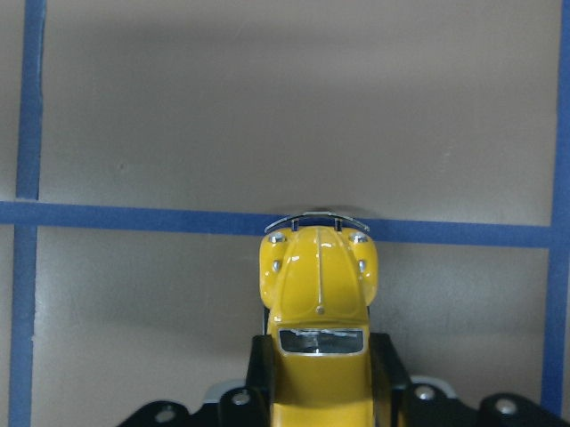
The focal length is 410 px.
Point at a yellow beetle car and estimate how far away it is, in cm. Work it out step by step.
Pixel: (317, 266)
Opposite edges: (267, 319), (368, 319)
Size in the image = 368 − 267 = 101 px
Real size ≈ 3.6 cm
Depth = focal length × real size / size in the image = 410 × 3.6 / 101 = 14.6 cm
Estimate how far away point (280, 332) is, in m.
0.145
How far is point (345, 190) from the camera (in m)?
0.186
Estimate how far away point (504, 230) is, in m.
0.187
